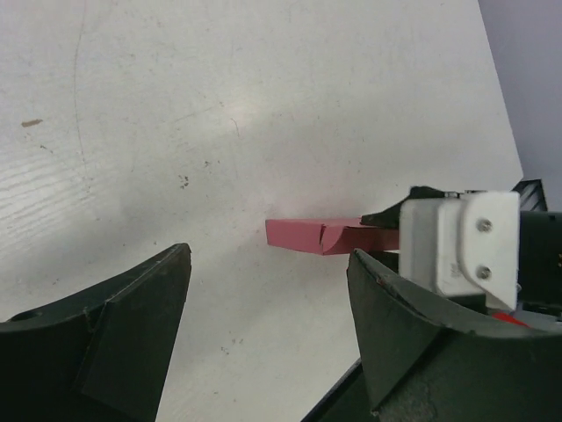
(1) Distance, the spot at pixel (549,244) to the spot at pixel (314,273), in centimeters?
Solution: roughly 21.4 centimeters
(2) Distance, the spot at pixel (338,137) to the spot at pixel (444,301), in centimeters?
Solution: roughly 32.7 centimeters
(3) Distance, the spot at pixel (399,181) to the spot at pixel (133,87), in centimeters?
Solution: roughly 33.4 centimeters
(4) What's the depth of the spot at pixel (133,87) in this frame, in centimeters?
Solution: roughly 27.1 centimeters
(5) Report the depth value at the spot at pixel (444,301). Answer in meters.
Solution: roughly 0.088 meters
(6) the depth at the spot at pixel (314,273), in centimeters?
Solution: roughly 36.6 centimeters
